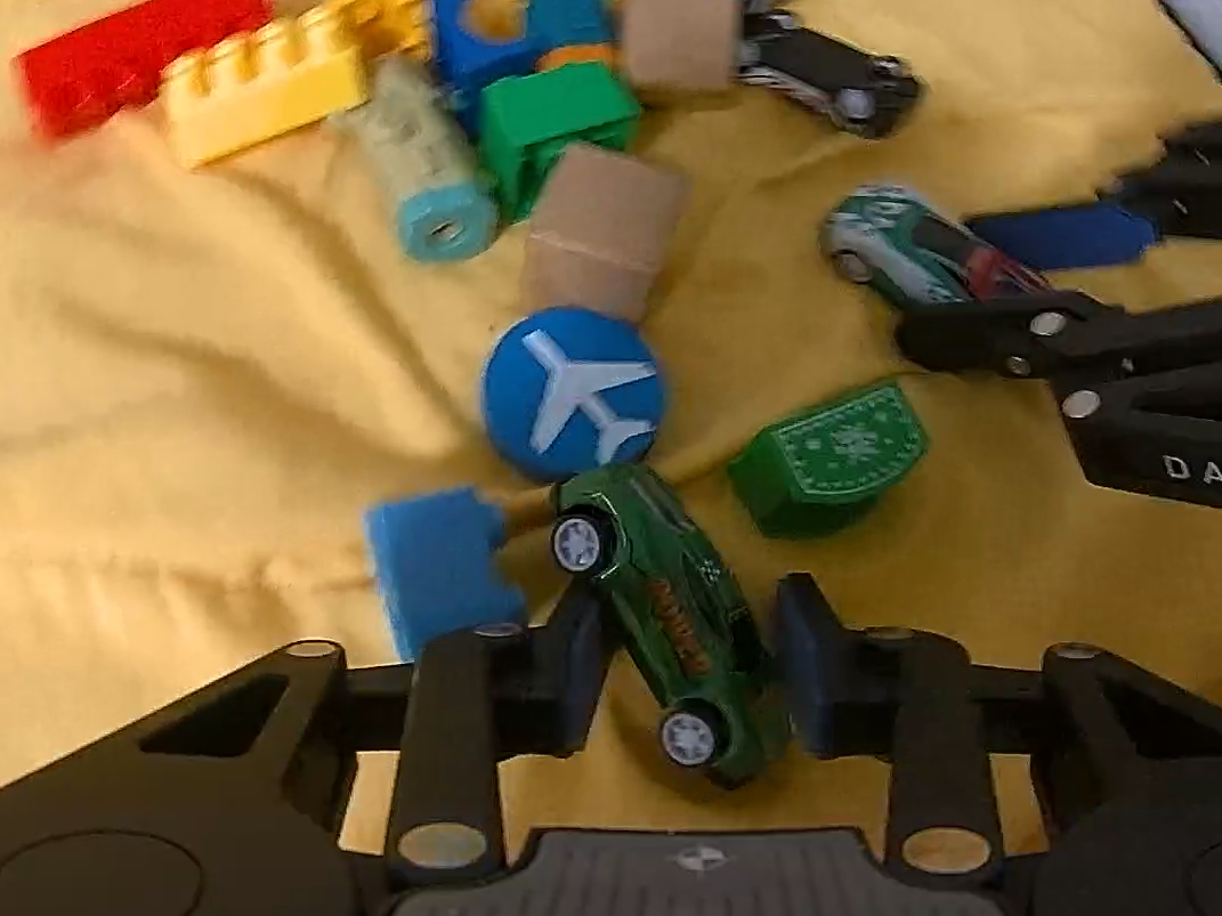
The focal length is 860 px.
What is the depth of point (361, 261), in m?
0.179
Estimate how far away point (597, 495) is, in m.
0.131
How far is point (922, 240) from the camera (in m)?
0.200
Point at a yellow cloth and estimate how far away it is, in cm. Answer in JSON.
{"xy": [99, 402], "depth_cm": 14.4}
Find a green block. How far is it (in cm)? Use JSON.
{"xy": [816, 469], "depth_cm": 15.9}
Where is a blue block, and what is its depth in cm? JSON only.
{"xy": [436, 546], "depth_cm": 13.6}
